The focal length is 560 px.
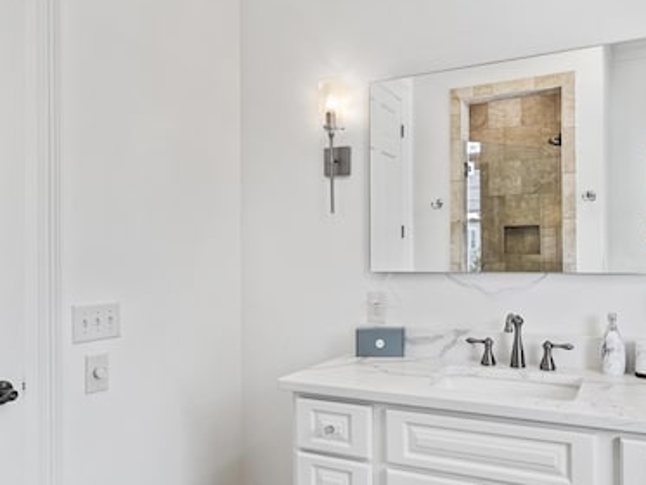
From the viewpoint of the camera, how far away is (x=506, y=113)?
2028 mm

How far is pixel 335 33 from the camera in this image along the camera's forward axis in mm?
2448

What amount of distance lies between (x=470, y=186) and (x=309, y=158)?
754 millimetres

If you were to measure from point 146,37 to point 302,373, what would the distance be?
140 centimetres

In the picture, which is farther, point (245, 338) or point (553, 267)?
point (245, 338)

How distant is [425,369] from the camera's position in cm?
195

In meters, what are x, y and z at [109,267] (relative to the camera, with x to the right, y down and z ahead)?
(-0.74, 0.09, 2.07)

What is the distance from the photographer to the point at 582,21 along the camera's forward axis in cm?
189

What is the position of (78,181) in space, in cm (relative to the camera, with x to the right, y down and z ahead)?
(-80, -20, 198)

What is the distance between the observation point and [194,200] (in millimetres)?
2449

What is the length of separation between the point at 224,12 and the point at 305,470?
1988 millimetres

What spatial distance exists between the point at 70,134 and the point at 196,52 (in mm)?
756

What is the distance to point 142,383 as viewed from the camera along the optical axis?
2200 millimetres

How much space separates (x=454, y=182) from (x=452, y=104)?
1.00 ft

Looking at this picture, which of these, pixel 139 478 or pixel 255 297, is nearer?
pixel 139 478

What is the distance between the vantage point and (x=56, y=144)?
190 centimetres

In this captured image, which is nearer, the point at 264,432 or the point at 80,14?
the point at 80,14

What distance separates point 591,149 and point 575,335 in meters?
0.65

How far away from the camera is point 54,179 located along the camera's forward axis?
6.22 ft

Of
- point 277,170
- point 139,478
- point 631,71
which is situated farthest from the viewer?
point 277,170

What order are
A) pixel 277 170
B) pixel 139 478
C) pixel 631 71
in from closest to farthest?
1. pixel 631 71
2. pixel 139 478
3. pixel 277 170

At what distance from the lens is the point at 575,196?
1.88m

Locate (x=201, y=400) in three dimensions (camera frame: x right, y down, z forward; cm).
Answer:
(-51, 68, 246)
